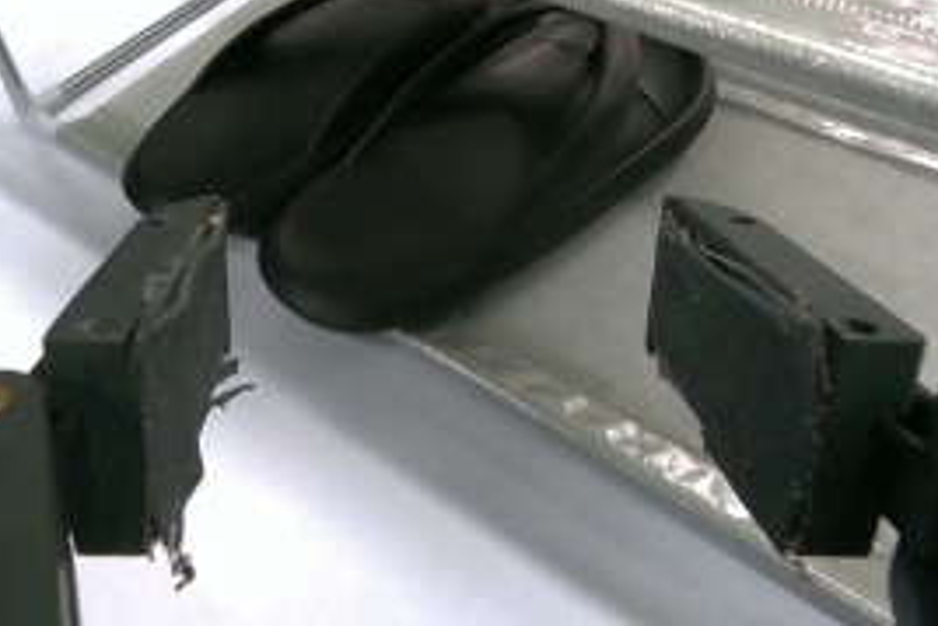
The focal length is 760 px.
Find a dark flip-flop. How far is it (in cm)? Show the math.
Pixel: (519, 117)
Edges: (413, 82), (546, 249)
Size in the image = sqrt((546 - 413)**2 + (249 - 82)**2) = 213 px
Real size ~ 10.2 cm
Distance = focal length * real size / size in the image = 760 * 10.2 / 213 = 36.4 cm
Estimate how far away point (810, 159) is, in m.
0.379
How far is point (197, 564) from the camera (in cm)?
26.7
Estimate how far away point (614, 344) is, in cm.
31.4
